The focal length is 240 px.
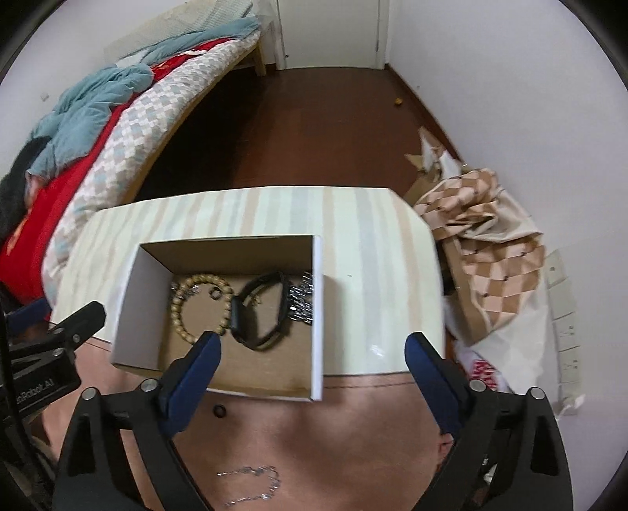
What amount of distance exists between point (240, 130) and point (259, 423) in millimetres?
1323

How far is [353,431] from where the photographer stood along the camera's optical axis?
177mm

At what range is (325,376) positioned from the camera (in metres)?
0.201

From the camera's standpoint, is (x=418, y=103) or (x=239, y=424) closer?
(x=239, y=424)

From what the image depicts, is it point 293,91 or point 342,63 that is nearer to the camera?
point 293,91

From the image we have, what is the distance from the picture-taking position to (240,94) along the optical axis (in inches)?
53.60

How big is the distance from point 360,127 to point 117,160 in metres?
1.092

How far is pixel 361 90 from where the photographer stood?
1301 mm

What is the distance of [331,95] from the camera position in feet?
4.168

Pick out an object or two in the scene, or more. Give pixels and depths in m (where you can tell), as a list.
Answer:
- black watch (259,311): 0.229 m
- silver chain (273,483)
- open cardboard box (318,311): 0.157 m
- wooden bead bracelet (200,303)
- dark ring (219,411)
- silver metal band (301,299)

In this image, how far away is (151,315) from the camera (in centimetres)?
20.7

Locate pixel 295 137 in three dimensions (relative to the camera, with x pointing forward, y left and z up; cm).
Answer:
(105.2, 8.2, 62.6)

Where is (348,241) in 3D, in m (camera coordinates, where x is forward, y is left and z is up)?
(0.258, -0.038, 0.027)

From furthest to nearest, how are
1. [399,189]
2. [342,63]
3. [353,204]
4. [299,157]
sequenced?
1. [342,63]
2. [299,157]
3. [399,189]
4. [353,204]

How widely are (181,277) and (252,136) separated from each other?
1.084 meters

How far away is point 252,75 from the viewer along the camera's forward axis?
1.565 m

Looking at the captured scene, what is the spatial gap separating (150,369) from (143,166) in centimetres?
51.8

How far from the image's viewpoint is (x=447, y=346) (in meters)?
0.598
